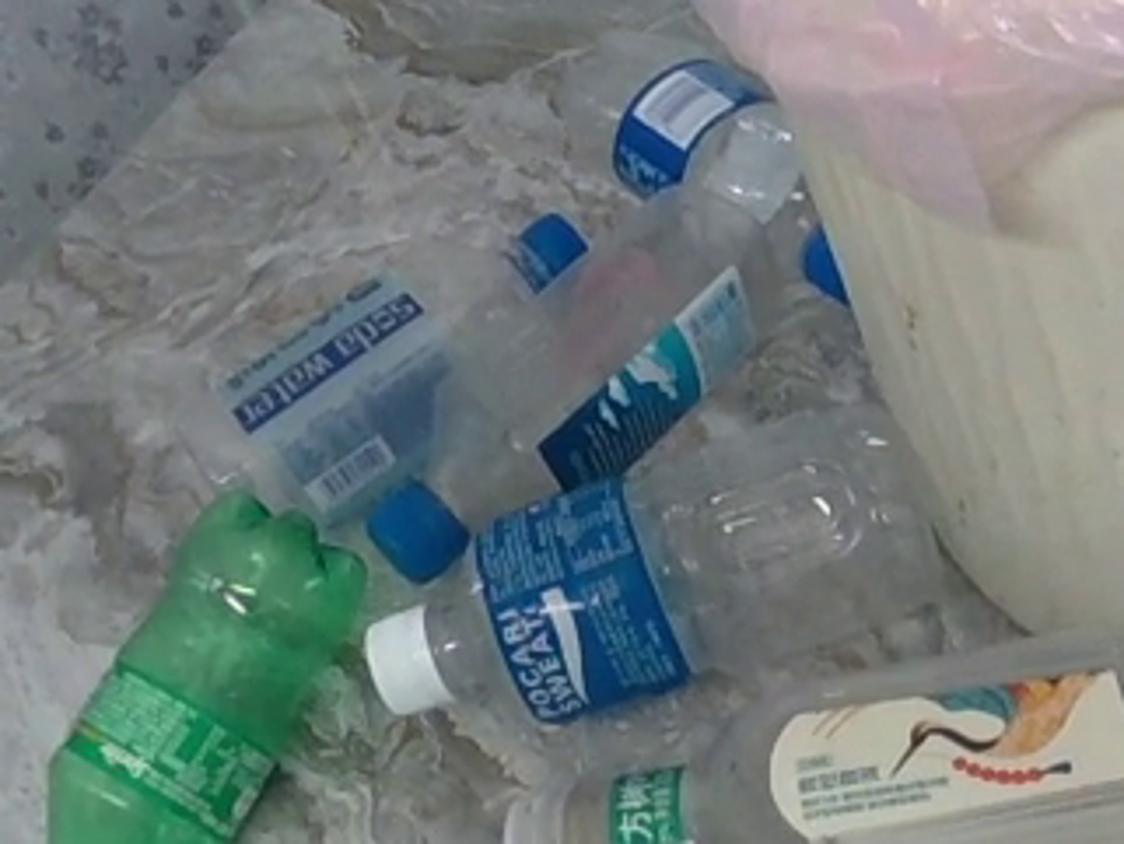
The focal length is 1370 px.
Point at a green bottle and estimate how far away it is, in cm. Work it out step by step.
Position in the image: (159, 772)
Edges: (88, 699), (254, 797)
Span in the image = √((254 - 88)² + (797 - 699)²) = 193 px
True span ≈ 5.9 cm
Distance = focal length · true span / span in the image = 1370 · 5.9 / 193 = 41.9 cm
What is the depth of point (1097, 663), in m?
0.30
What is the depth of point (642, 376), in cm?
43.7
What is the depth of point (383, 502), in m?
0.45
